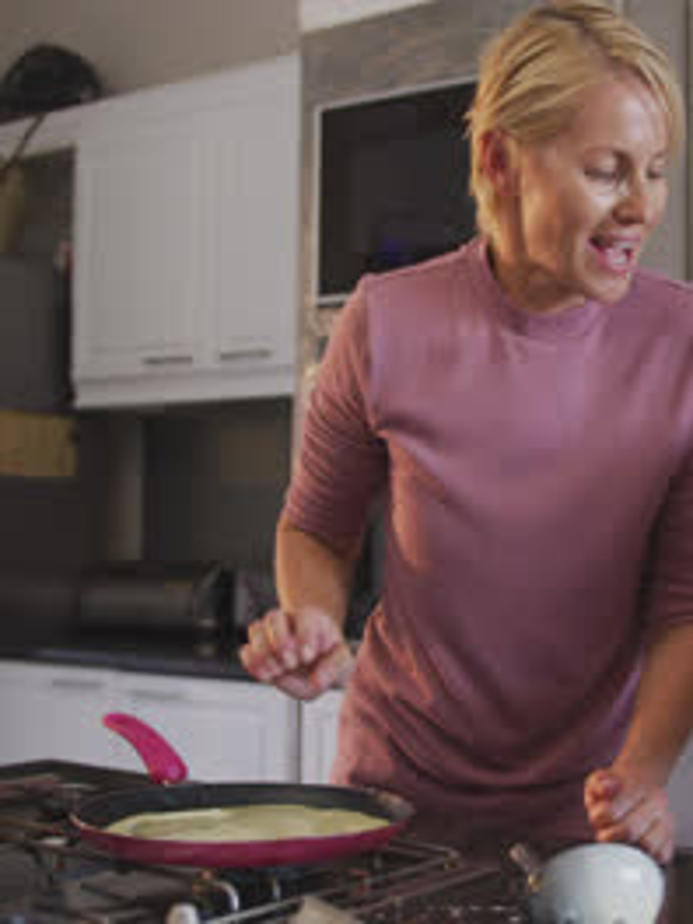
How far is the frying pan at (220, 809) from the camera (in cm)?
93.6
